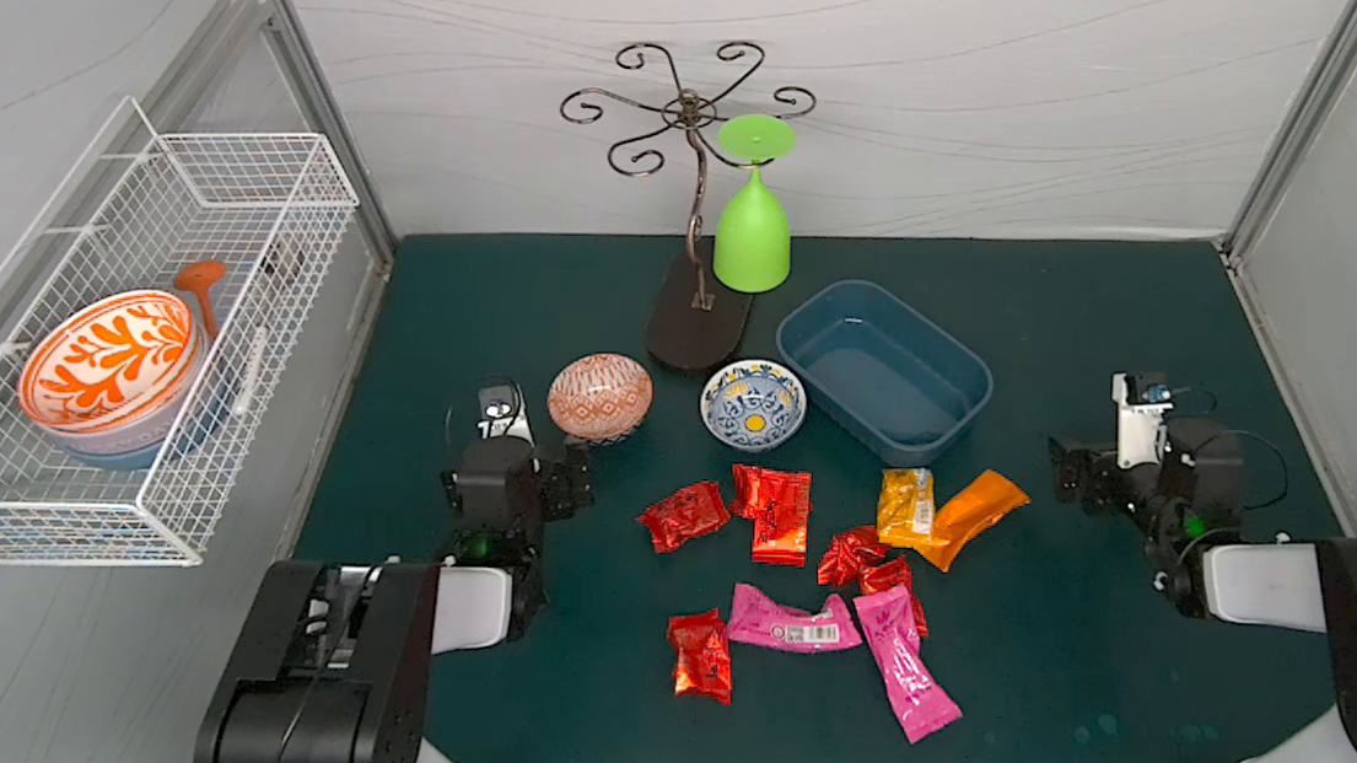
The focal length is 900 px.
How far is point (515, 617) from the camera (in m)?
0.717
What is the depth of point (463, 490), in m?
0.722
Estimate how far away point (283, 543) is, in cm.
101.3
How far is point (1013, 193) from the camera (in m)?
1.211
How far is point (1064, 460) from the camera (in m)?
0.890
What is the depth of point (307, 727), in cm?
45.3
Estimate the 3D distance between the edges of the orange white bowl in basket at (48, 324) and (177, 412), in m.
0.129
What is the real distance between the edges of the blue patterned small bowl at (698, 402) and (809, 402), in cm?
12.8
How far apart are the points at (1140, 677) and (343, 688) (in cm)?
71.4
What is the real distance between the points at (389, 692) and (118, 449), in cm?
30.1
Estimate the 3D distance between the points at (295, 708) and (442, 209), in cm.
87.2
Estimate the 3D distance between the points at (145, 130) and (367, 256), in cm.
48.5
